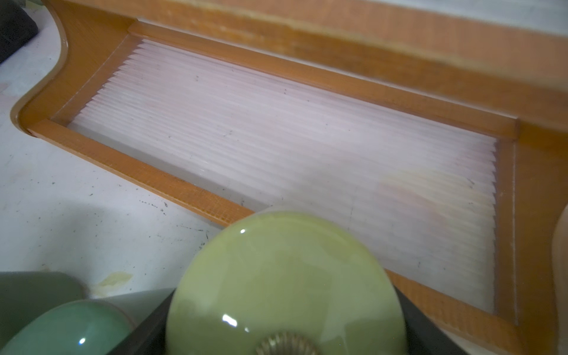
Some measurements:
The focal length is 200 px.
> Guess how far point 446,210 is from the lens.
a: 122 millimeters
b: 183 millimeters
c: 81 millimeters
b: 183 millimeters
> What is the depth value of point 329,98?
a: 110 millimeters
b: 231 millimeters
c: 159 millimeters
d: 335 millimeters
b: 231 millimeters
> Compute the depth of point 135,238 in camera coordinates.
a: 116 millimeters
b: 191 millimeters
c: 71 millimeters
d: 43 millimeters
b: 191 millimeters
